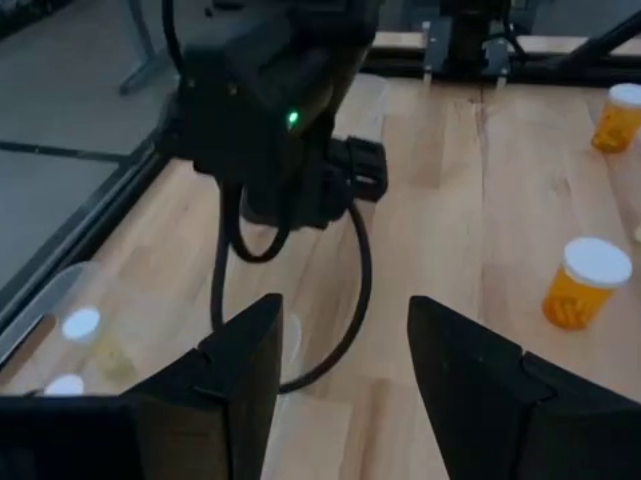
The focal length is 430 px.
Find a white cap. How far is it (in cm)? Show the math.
Position in the image: (597, 264)
Endpoints: (564, 262), (630, 262)
Size in the image = 630 - 564 = 66 px
Actual size ≈ 4.6 cm
Depth = focal length * actual size / size in the image = 430 * 4.6 / 66 = 30.0 cm
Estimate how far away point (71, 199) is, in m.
1.942
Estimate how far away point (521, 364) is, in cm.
6.9
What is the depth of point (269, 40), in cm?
20.1
